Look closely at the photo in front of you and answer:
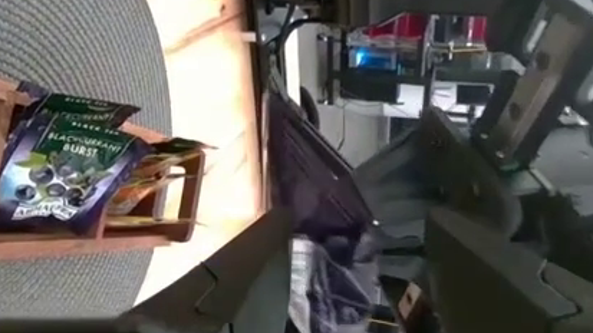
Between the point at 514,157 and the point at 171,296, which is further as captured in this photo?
the point at 514,157

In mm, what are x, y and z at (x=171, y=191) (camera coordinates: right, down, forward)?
(-93, 19, 353)

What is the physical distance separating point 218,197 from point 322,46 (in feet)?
11.540

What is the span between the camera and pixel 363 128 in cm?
455.0

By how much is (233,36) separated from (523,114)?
1.400 feet

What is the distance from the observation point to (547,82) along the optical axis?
5.57 inches

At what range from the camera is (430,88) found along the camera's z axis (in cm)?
413.2

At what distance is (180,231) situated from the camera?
0.342 meters

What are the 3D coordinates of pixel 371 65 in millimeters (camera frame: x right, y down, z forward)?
(659, -890, 4030)

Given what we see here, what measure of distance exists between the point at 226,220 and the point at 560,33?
476mm

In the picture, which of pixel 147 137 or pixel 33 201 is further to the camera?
pixel 147 137

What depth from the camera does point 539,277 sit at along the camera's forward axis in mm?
68

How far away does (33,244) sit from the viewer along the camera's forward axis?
0.233 meters

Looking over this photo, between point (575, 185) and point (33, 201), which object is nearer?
point (575, 185)

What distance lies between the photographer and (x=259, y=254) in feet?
0.260

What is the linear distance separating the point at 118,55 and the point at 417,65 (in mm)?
3968

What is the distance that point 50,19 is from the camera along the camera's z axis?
286 mm

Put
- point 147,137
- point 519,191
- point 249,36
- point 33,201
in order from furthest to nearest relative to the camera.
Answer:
1. point 249,36
2. point 147,137
3. point 33,201
4. point 519,191

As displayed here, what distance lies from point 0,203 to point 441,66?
4192mm

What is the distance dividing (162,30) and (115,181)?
0.189 m

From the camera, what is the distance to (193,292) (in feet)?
0.221

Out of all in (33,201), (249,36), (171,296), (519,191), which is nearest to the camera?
(171,296)

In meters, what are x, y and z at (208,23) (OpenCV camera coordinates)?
(-0.089, -0.146, 0.474)
